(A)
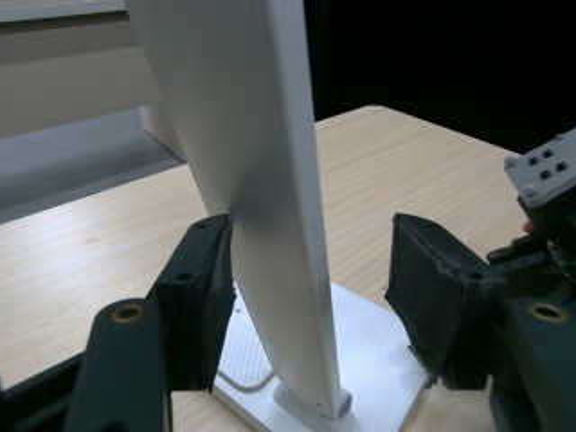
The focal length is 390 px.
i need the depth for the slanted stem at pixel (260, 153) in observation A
0.087 m from the camera.
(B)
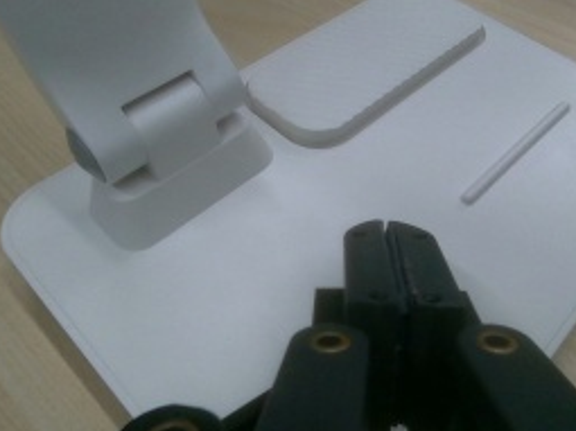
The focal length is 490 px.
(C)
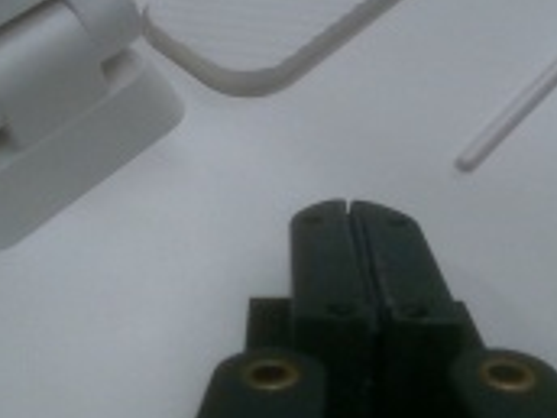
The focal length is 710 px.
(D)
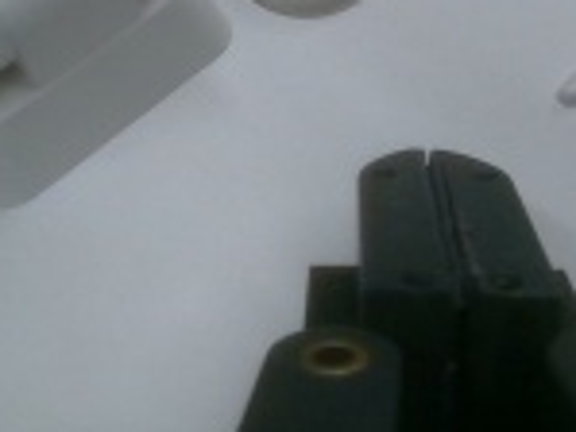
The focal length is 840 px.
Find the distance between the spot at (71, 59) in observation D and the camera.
Maybe 0.118 m.
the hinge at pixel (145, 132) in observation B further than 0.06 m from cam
Yes
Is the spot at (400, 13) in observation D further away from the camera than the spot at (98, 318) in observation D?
Yes
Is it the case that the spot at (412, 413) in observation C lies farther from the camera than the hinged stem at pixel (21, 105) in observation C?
No
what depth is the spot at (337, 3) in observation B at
Its depth is about 0.219 m.
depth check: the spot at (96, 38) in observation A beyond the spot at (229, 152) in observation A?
Yes
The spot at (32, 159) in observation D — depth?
Estimated at 0.122 m.
